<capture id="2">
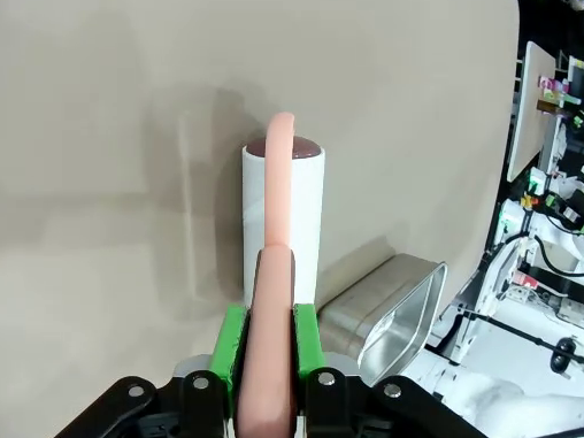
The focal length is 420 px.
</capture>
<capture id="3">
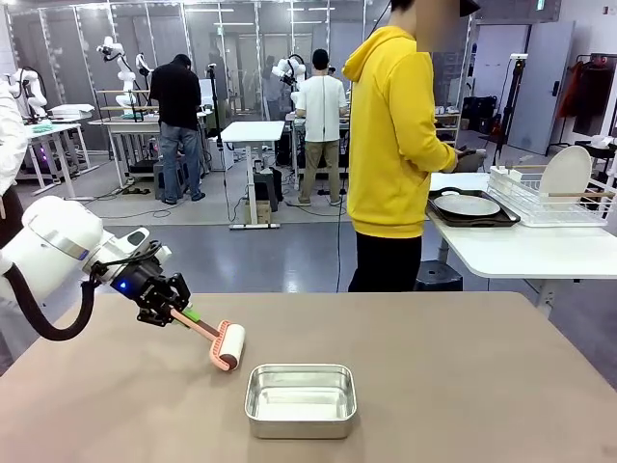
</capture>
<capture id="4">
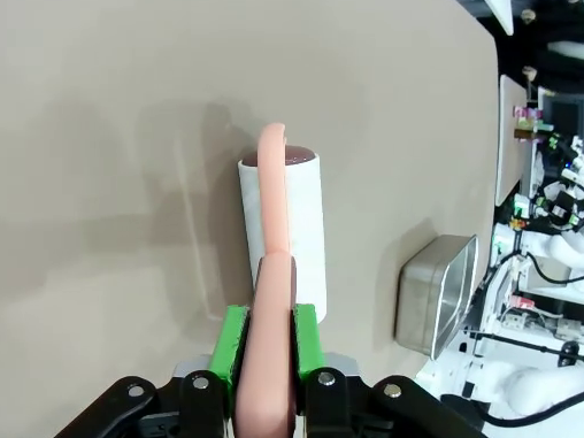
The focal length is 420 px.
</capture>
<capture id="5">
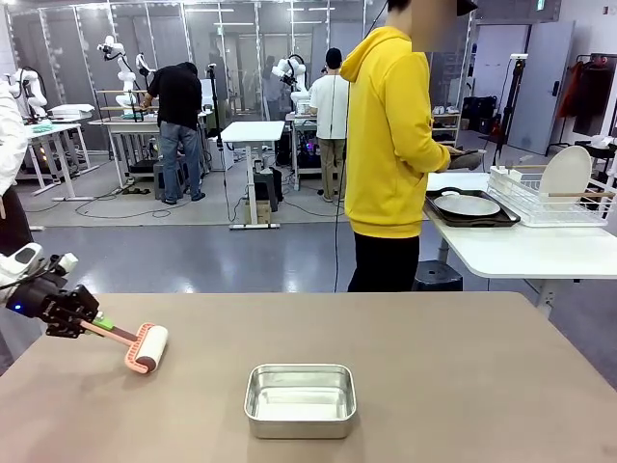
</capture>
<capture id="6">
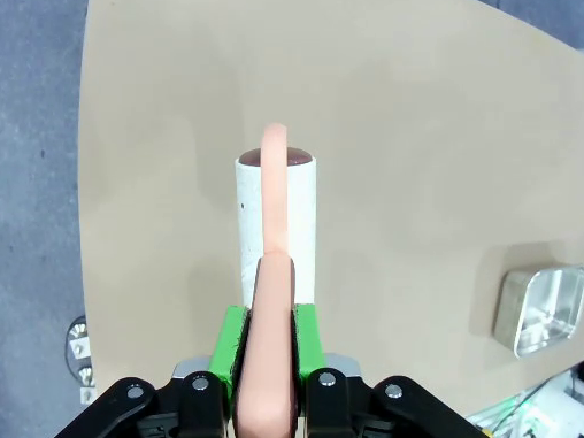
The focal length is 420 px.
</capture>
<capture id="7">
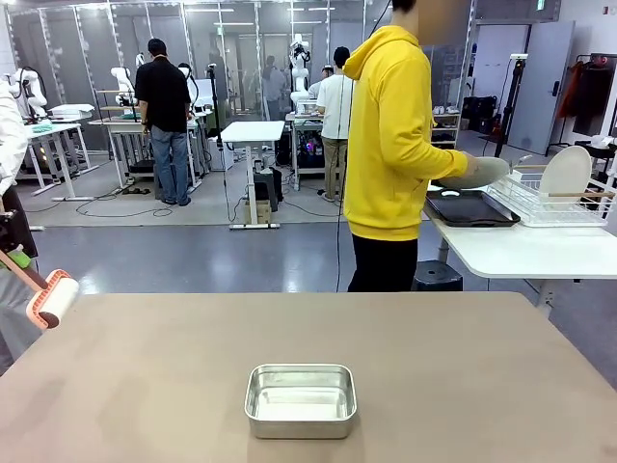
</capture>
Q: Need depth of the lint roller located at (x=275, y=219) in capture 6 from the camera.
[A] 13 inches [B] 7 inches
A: B
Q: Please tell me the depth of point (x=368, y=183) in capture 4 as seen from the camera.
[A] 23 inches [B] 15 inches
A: B
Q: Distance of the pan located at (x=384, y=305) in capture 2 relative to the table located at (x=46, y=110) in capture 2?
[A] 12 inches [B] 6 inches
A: A
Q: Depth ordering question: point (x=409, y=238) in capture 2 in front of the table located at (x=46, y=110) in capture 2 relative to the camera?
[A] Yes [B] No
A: B
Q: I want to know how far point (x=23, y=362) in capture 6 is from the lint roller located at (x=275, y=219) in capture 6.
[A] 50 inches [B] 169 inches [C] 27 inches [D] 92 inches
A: A
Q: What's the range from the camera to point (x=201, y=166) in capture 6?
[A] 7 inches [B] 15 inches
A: B
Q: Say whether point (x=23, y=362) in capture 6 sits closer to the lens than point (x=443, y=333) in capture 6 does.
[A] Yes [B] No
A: B
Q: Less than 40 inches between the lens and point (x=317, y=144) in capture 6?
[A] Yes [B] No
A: A
